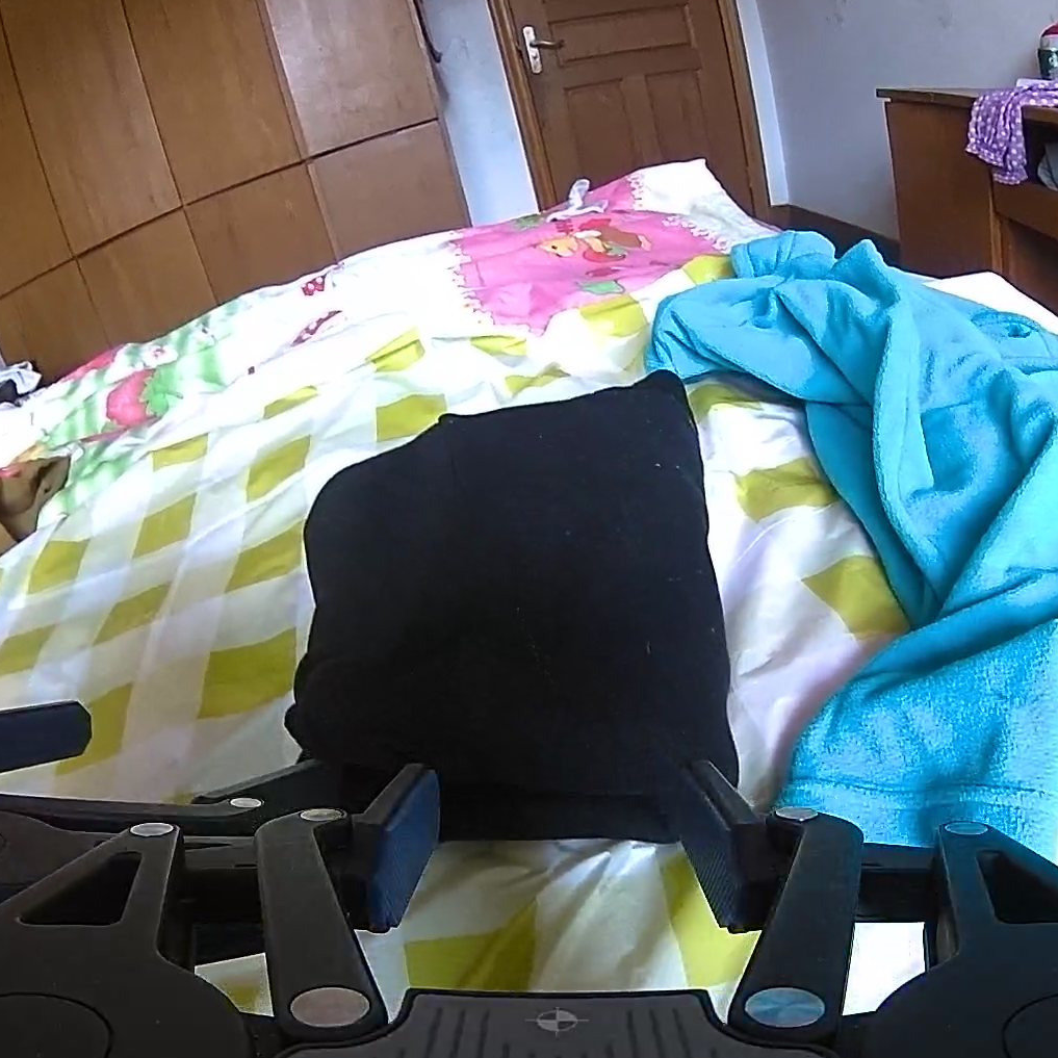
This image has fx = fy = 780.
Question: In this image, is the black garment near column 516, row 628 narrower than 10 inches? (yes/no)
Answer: yes

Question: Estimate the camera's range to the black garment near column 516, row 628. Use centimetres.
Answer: 27.2 centimetres

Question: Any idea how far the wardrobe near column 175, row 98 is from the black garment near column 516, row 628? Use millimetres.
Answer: 2353 millimetres

